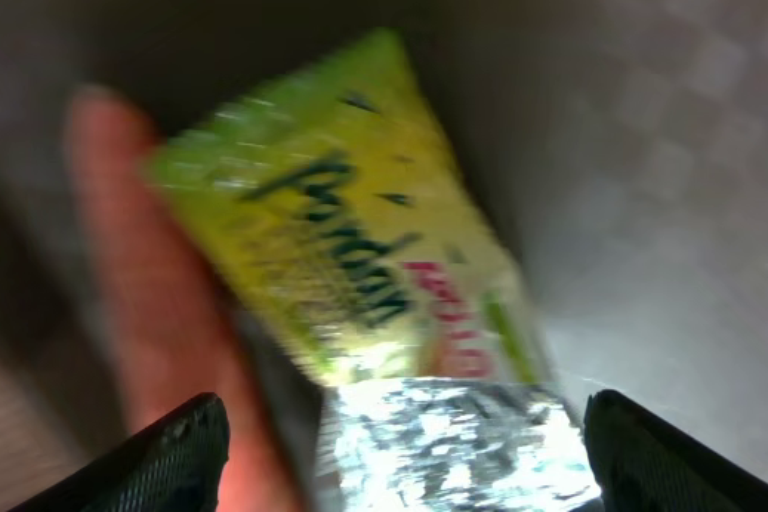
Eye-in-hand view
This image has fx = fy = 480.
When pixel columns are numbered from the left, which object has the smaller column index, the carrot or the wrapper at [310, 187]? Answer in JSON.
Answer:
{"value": "the carrot"}
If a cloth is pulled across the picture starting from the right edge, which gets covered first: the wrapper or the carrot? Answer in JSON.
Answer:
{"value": "the wrapper"}
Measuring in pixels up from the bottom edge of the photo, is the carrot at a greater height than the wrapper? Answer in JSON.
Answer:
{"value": "no"}
